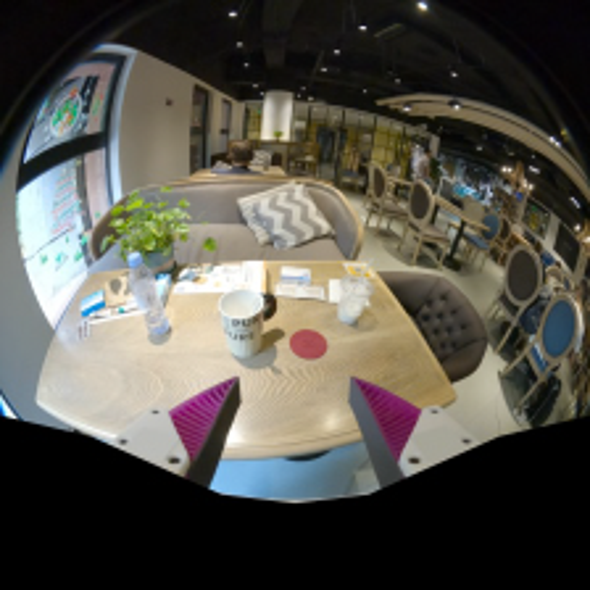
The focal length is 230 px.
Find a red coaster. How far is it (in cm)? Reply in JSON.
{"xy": [309, 343], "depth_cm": 53.5}
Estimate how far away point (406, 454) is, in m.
0.06
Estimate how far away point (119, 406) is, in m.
0.32
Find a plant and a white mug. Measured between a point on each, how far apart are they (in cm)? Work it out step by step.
Plant: at (148, 238), depth ≈ 54.0 cm
White mug: at (243, 327), depth ≈ 41.5 cm
Difference across the image ≈ 38.9 cm
Depth difference = 54.0 - 41.5 = 12.5 cm
Total distance = √(difference across the image² + depth difference²) = √(38.9² + 12.5²) = 40.9 cm
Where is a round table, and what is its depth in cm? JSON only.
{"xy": [159, 391], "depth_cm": 37.9}
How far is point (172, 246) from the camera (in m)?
0.64
